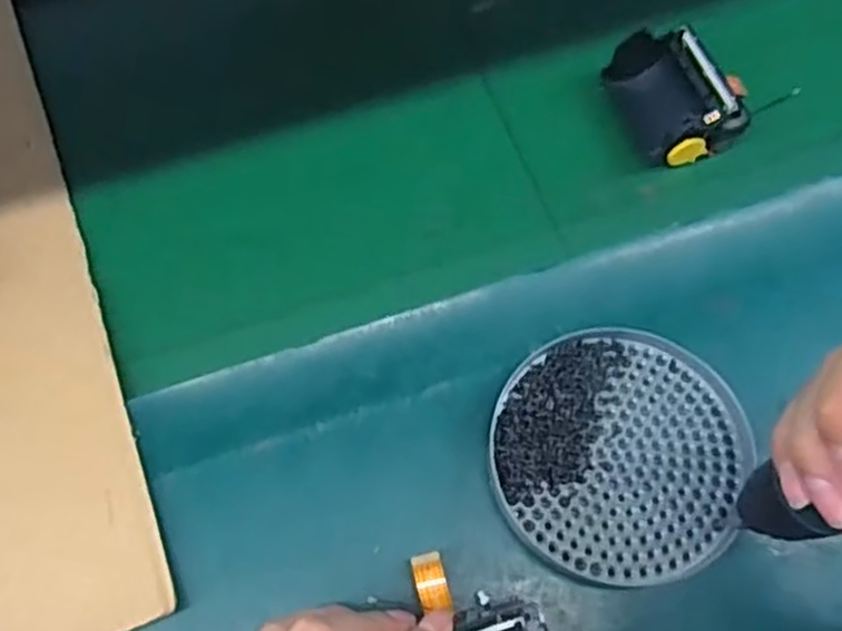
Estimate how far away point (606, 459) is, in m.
0.348
